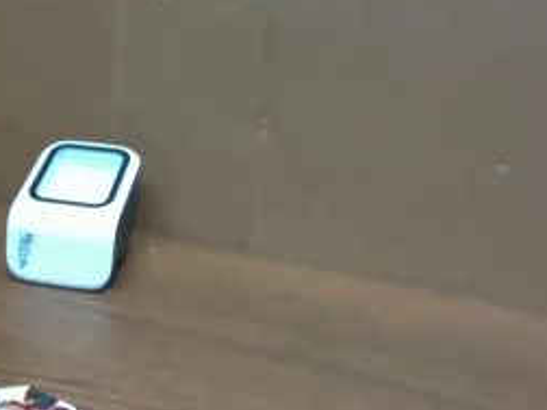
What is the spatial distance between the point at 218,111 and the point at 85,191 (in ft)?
0.469

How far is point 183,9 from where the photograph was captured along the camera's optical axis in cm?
61.0

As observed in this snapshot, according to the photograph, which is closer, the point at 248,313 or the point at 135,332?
the point at 135,332

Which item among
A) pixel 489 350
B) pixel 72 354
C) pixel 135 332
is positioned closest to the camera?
pixel 72 354

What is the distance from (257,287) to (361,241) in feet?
0.339

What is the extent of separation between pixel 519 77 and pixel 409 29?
87 mm

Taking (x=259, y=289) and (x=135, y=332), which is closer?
(x=135, y=332)

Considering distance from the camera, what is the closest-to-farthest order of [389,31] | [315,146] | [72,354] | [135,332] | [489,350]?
[72,354]
[135,332]
[489,350]
[389,31]
[315,146]

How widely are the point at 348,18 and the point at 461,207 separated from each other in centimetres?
17.5

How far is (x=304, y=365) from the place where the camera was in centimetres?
48.5

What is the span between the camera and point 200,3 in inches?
23.82

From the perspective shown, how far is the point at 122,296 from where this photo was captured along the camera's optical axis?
54.5 centimetres

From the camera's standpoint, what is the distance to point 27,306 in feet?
1.671

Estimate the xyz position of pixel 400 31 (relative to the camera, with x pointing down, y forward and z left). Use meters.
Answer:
(-0.131, 0.574, -0.092)

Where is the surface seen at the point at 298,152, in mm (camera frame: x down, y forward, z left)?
(-43, 622, -18)

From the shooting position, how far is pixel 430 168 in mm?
599

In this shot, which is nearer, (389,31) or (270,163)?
(389,31)

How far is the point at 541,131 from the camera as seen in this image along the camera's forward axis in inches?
22.51

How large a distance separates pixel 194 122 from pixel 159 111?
3.4 centimetres

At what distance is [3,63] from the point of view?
2.197ft

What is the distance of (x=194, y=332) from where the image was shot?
0.505m

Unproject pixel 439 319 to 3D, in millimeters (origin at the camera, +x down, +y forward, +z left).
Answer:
(91, 575, -125)

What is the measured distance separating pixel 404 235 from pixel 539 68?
0.159 meters
